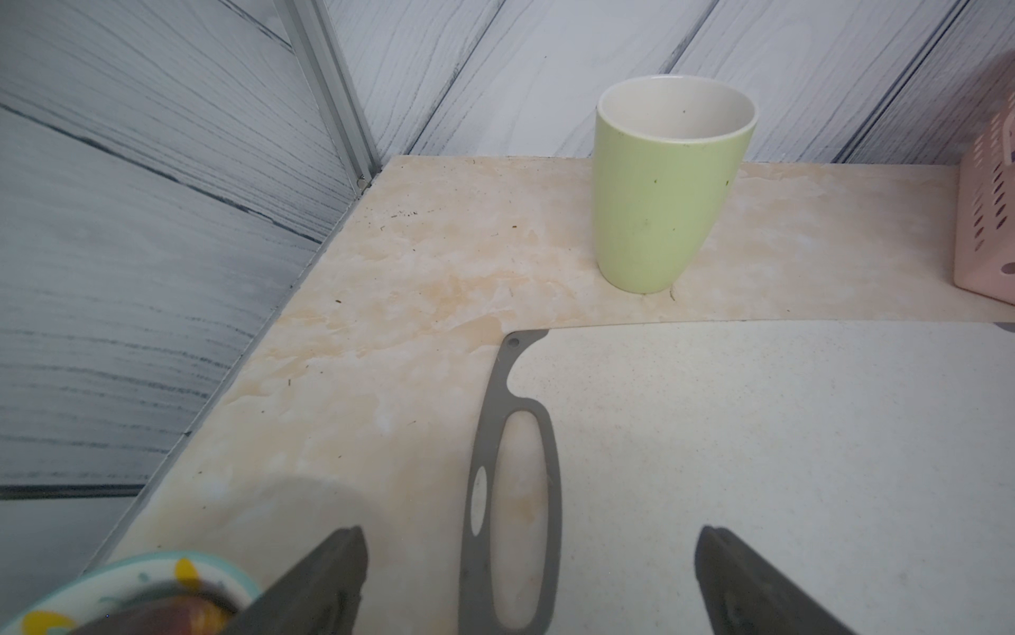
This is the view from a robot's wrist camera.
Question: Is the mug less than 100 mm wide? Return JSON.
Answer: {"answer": true}

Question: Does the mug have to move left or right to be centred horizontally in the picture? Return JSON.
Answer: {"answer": "left"}

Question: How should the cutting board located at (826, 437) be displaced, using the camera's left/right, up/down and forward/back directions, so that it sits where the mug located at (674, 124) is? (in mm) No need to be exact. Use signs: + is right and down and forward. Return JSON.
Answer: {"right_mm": -61, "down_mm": -162, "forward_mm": 32}

